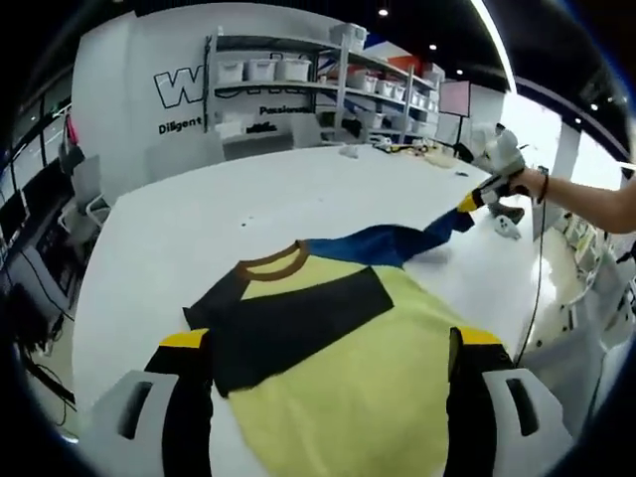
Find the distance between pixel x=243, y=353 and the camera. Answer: Roughly 22.4 centimeters
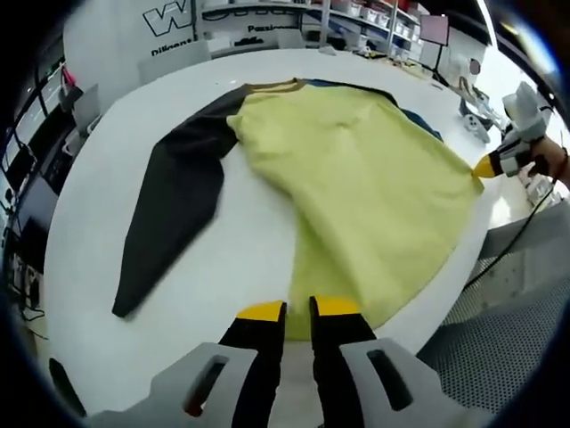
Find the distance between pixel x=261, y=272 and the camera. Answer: Roughly 13.5 centimeters
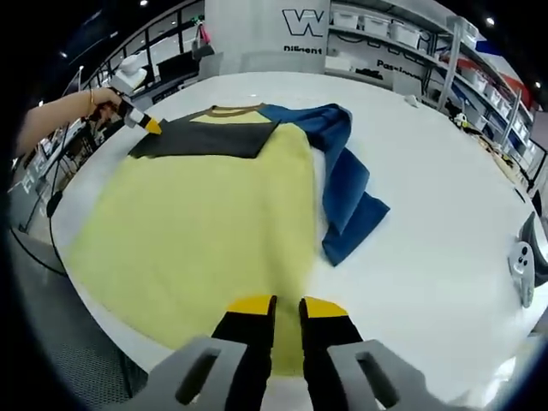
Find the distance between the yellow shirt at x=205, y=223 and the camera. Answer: Roughly 15.7 centimeters
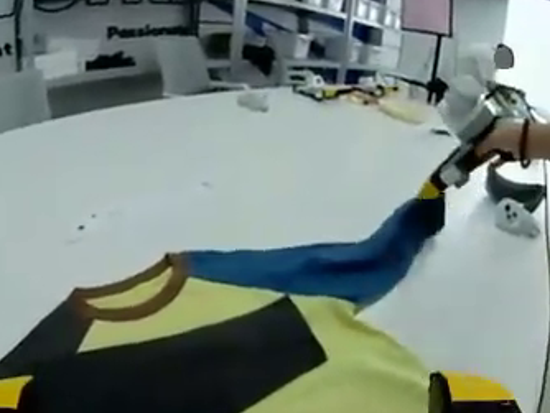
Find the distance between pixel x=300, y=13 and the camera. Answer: Roughly 363.6 centimeters
